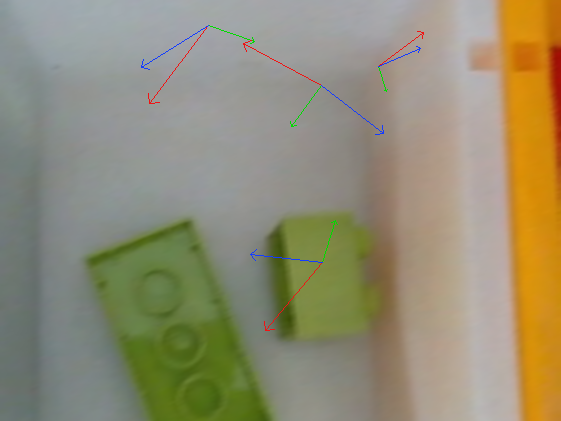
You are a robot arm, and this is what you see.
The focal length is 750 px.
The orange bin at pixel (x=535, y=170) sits 0.160 meters from the camera.
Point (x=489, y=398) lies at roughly 0.149 meters from the camera.
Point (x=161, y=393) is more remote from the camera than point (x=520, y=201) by 0.047 meters.
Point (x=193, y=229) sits 0.212 meters from the camera.
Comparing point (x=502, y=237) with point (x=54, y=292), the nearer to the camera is point (x=502, y=237).
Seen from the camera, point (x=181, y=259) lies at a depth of 0.214 meters.
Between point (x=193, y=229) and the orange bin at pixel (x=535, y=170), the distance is 0.095 meters.
